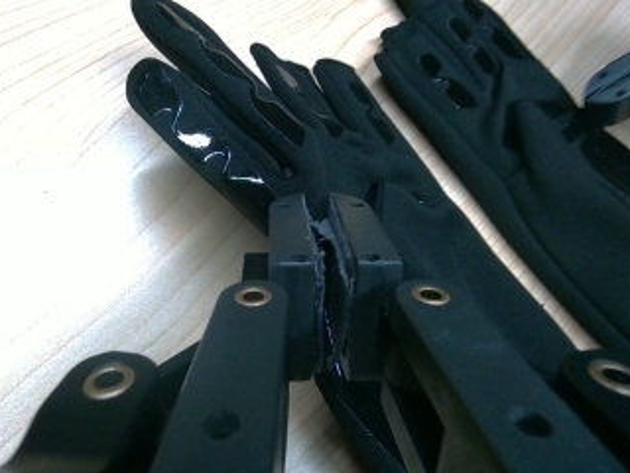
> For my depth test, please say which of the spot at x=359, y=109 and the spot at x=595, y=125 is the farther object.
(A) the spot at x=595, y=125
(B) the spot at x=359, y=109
A
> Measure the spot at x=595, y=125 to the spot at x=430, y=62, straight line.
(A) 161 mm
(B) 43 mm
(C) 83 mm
C
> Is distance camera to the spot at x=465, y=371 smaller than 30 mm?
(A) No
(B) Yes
A
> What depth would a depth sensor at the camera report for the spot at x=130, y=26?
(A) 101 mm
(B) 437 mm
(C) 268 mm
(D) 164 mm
D
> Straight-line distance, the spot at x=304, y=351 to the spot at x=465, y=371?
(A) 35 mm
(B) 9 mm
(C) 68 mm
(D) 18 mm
A
